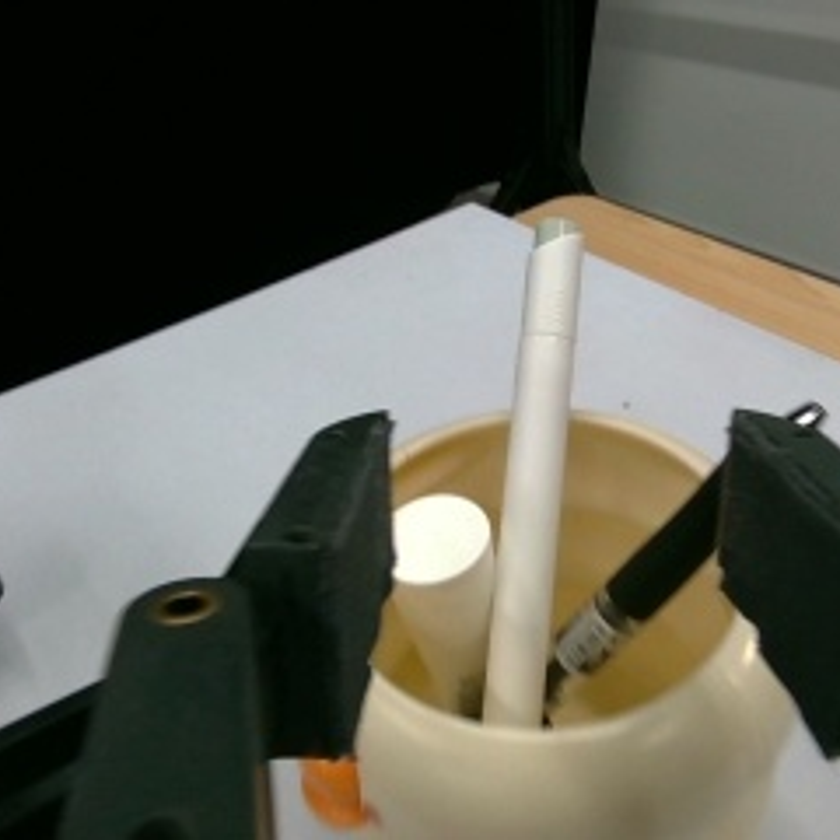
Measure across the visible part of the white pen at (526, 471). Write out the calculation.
Real size ≈ 1.1 cm
Opposite edges: (505, 469), (560, 475)
Size in the image = √((560 − 505)² + (475 − 469)²) = 55 px
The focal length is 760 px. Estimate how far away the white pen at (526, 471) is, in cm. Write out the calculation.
Distance from the camera = focal length × real size ÷ size in the image = 760 × 1.1 ÷ 55 = 15.2 cm
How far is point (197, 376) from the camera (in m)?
0.38
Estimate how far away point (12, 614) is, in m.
0.27
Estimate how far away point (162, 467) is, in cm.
32.7
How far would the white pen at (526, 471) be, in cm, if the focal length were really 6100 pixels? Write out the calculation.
Distance from the camera = focal length × real size ÷ size in the image = 6100 × 1.1 ÷ 55 = 122.0 cm
